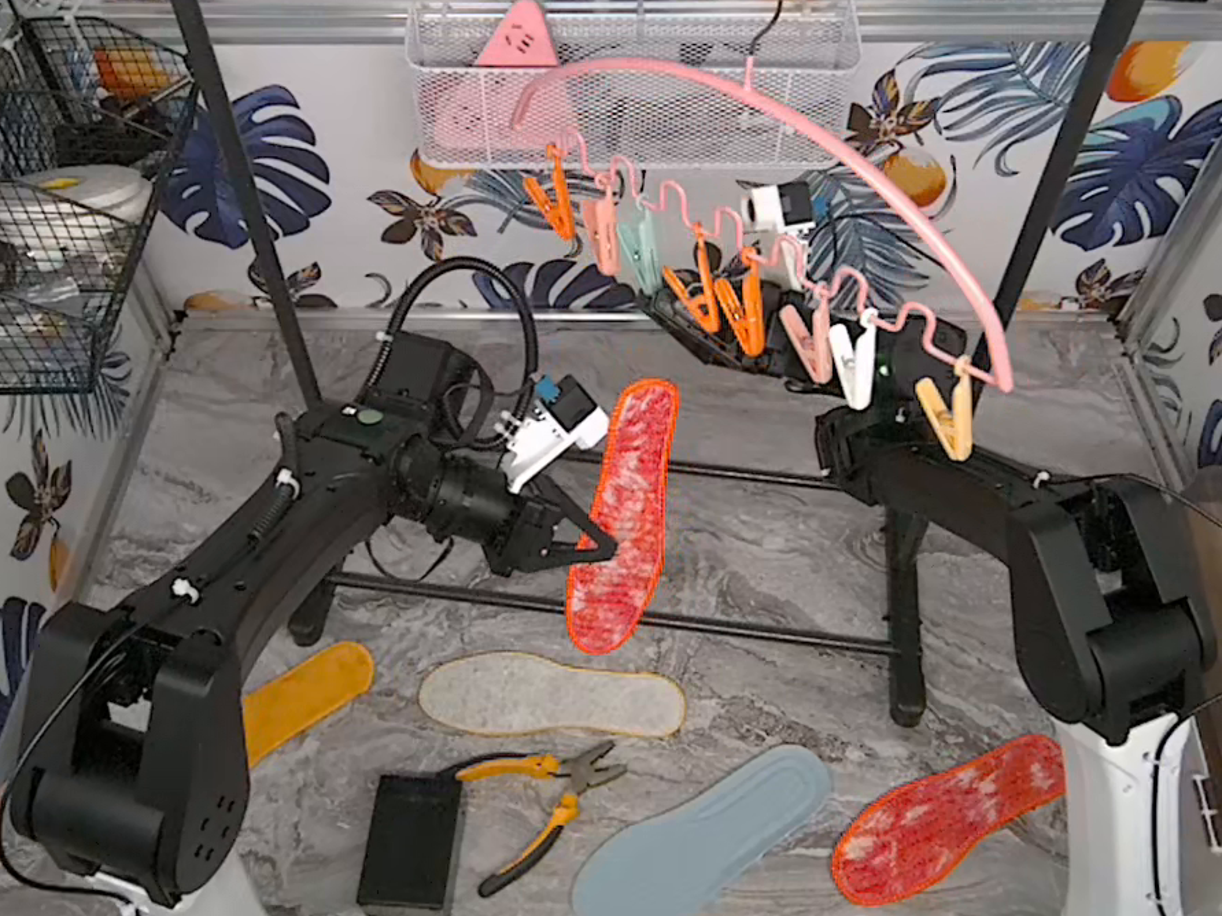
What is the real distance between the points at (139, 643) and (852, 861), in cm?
60.9
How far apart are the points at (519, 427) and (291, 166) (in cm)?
53.6
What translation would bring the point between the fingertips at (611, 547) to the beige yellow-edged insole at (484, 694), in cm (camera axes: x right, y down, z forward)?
-11.3, 14.7, 12.0
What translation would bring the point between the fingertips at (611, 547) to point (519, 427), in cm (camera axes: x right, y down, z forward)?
-6.8, -9.5, -5.9
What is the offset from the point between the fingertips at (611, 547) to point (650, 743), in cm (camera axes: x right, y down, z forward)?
3.7, 18.7, 10.4
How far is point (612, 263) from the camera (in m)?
0.780
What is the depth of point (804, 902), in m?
0.827
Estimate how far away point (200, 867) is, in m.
0.494
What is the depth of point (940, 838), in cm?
85.3
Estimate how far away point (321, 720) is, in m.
0.920
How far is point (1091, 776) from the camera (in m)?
0.611
